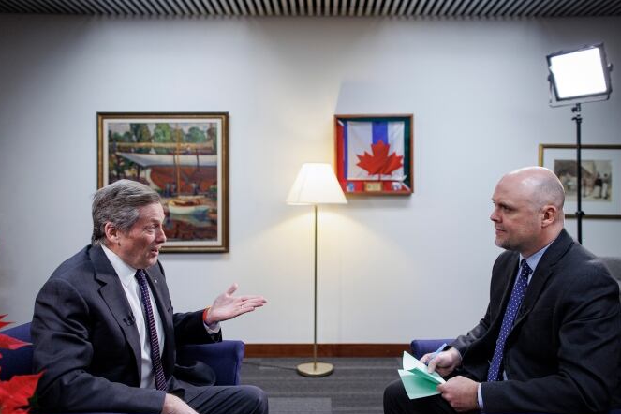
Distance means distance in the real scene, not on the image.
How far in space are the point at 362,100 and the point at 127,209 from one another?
102 inches

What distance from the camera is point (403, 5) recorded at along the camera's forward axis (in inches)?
146

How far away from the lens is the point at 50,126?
12.8 ft

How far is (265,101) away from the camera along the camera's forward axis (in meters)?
3.91

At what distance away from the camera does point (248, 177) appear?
12.8 feet

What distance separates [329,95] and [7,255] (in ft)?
9.65

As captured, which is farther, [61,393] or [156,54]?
[156,54]

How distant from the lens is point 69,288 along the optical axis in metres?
1.50

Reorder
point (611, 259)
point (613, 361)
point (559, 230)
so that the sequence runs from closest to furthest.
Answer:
point (613, 361)
point (559, 230)
point (611, 259)

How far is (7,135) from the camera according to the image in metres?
3.91

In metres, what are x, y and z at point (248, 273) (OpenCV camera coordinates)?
(-0.51, 0.55, 3.92)

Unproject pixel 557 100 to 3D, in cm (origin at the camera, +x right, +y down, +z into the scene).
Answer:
(183, -79, 353)

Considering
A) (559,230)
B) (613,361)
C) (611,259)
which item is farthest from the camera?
(611,259)

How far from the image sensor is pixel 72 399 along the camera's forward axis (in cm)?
135

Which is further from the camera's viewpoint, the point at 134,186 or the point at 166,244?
the point at 166,244

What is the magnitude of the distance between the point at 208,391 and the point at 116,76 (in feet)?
9.82

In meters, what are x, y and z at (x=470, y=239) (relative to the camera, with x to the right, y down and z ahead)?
(1.33, 0.27, 3.92)

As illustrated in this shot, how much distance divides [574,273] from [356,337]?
2.64 meters

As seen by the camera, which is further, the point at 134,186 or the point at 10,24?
the point at 10,24

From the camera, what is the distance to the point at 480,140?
3908 mm

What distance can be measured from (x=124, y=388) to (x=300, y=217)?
102 inches

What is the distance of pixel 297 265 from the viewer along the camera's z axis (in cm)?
392

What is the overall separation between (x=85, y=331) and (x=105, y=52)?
10.1 feet
